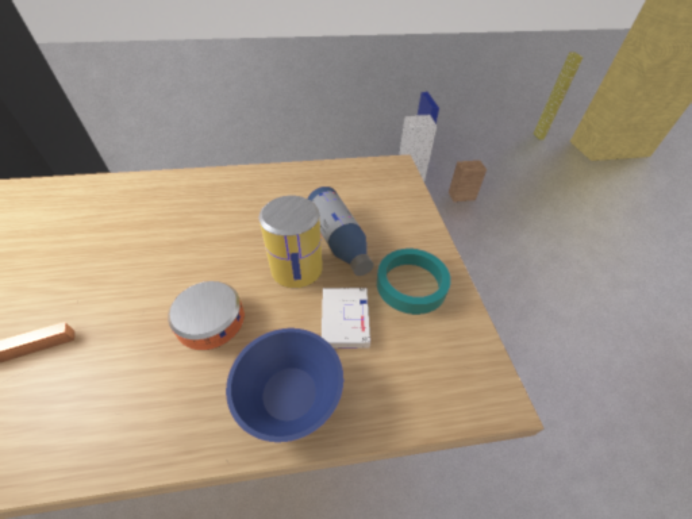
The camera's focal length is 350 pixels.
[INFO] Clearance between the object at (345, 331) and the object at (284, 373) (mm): 24 mm
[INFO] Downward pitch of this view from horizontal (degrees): 48 deg
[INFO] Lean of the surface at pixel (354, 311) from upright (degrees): 90 deg
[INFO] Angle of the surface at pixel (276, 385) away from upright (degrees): 90 deg
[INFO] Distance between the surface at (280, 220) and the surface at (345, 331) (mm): 155 mm
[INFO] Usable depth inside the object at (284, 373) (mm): 38 mm
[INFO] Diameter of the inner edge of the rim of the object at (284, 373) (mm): 108 mm
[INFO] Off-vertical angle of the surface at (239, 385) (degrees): 33 deg
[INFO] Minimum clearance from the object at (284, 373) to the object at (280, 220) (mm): 87 mm
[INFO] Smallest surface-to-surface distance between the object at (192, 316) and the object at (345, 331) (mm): 100 mm
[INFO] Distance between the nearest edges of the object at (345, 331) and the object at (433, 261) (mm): 18 mm
